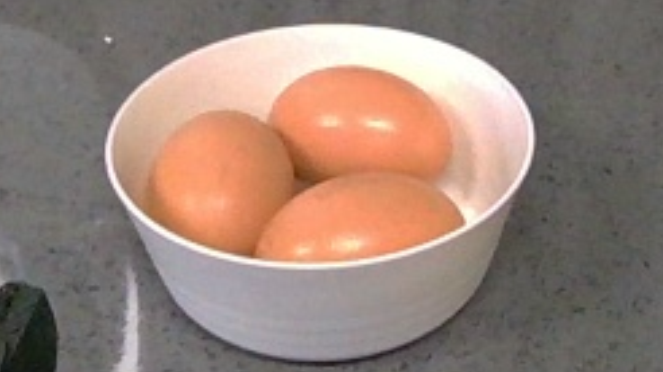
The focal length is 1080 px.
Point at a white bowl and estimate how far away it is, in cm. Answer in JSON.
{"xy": [276, 308], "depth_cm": 26.9}
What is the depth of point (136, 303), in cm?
30.9
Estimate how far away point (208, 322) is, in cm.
28.9
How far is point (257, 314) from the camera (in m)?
0.273
